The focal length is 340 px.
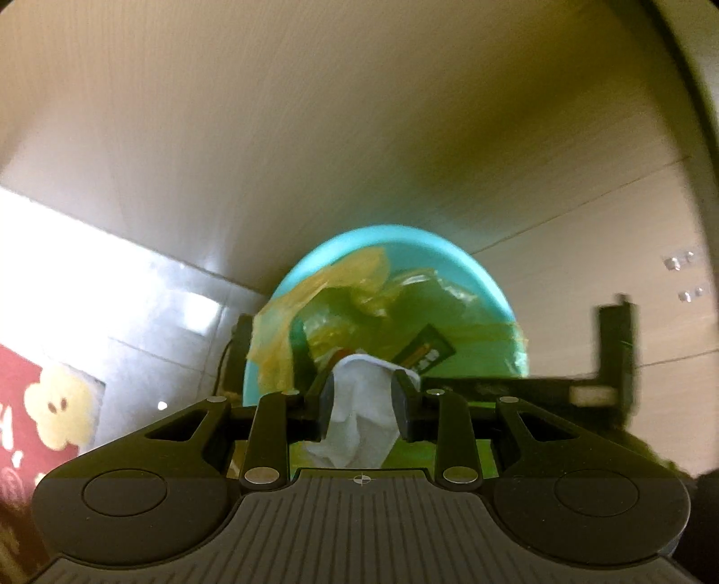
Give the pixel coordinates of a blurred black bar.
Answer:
(614,351)

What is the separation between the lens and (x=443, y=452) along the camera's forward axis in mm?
69

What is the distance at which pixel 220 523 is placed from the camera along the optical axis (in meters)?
0.045

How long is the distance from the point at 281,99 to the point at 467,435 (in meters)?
0.295

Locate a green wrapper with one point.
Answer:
(423, 353)

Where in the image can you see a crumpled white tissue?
[354,432]

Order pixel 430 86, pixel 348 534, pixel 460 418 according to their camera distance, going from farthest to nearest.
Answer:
pixel 430 86, pixel 460 418, pixel 348 534

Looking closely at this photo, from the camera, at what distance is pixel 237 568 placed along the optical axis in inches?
1.39

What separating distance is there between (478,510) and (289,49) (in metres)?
0.288

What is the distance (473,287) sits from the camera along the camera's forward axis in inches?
14.80

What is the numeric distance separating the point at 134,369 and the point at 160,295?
6.76 inches

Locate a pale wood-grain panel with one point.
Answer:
[314, 134]

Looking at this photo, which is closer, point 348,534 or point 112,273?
point 348,534

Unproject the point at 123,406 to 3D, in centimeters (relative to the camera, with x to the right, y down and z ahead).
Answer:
(-50.8, 23.6, 56.2)

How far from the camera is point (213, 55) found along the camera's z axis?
209mm

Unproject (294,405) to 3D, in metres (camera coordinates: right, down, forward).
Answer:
(-0.020, 0.033, 0.097)

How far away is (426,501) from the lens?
5.2cm

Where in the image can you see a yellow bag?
(278,342)

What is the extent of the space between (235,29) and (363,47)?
0.334 ft

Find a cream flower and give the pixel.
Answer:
(37, 404)

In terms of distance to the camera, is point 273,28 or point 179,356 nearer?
point 273,28

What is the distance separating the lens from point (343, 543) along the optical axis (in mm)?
43

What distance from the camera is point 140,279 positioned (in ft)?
2.015
